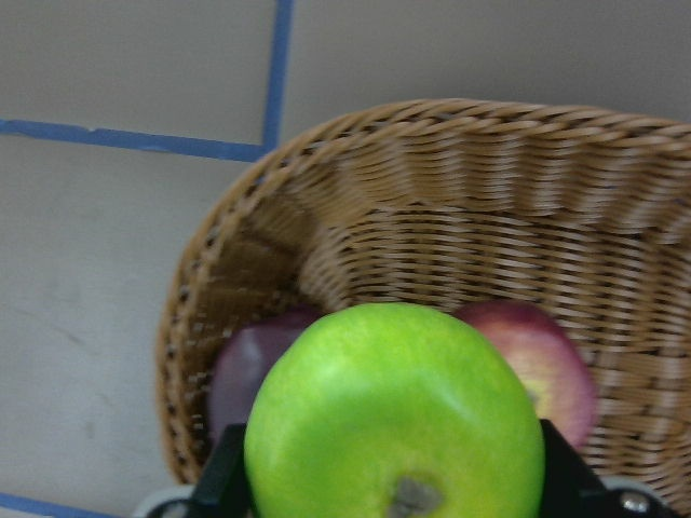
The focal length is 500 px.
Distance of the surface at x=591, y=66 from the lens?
26.2 cm
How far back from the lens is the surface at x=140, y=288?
30.0 cm
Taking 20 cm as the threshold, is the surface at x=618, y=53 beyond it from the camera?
Yes
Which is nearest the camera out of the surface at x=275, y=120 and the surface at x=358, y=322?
The surface at x=358, y=322
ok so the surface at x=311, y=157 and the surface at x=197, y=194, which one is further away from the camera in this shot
The surface at x=197, y=194
